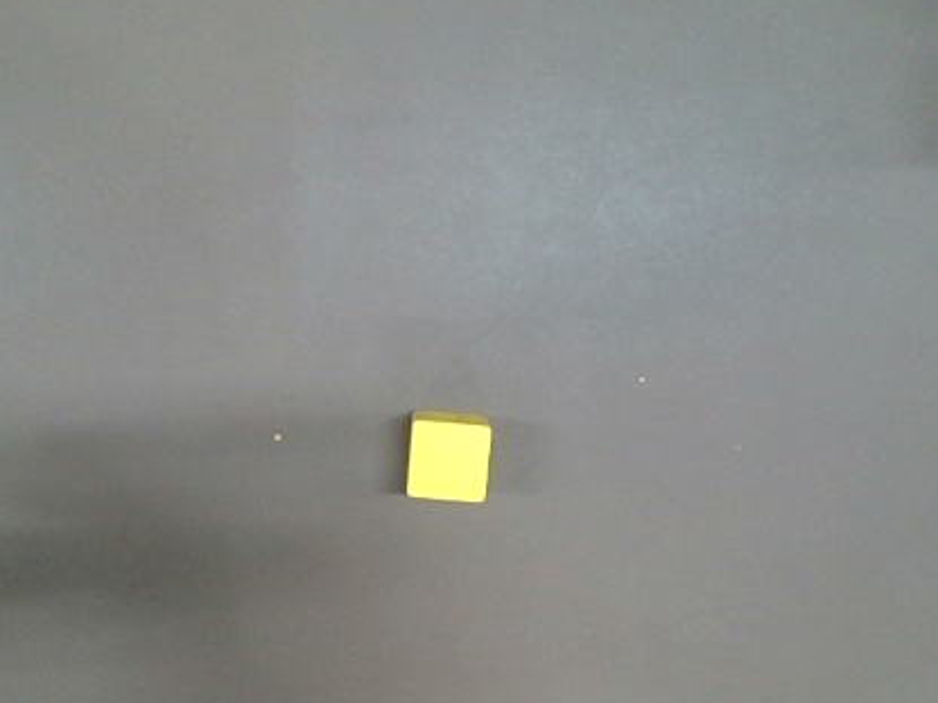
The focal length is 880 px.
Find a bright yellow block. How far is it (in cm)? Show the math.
Pixel: (448, 471)
Endpoints: (446, 500), (453, 412)
Size in pixels = sqrt((453 - 446)^2 + (500 - 412)^2) = 88 px
True size ≈ 5.5 cm
Distance = focal length * true size / size in pixels = 880 * 5.5 / 88 = 55.0 cm
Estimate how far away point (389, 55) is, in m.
0.539
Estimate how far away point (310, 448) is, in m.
0.592
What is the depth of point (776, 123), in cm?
54.5
